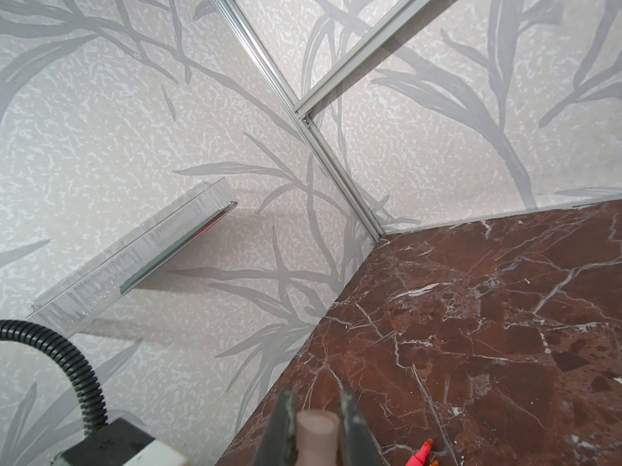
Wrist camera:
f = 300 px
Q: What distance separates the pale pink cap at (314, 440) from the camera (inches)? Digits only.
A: 3.1
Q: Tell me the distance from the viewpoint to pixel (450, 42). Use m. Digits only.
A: 0.479
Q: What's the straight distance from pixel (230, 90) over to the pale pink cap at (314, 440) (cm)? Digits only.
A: 75.2
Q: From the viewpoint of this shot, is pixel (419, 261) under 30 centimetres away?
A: No.
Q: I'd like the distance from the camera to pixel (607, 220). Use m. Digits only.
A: 0.412
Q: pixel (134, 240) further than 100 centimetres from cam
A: No.
